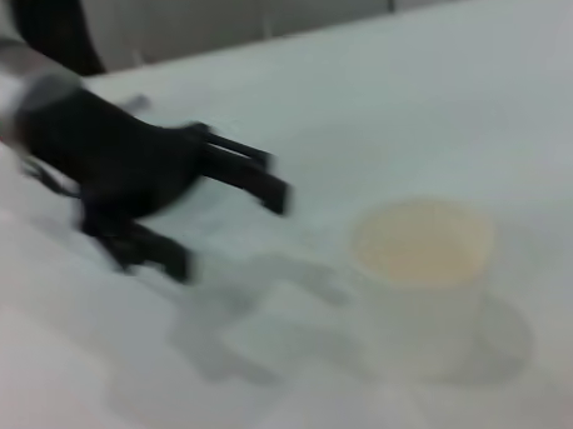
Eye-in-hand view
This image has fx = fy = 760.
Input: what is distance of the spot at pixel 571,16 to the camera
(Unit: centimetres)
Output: 72.9
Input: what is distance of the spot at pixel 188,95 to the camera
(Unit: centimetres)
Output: 69.9
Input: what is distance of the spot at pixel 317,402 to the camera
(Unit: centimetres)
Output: 41.0
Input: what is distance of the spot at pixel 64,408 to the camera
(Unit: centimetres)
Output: 43.3
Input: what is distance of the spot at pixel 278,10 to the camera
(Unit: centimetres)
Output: 199.0
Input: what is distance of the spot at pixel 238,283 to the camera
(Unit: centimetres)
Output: 49.3
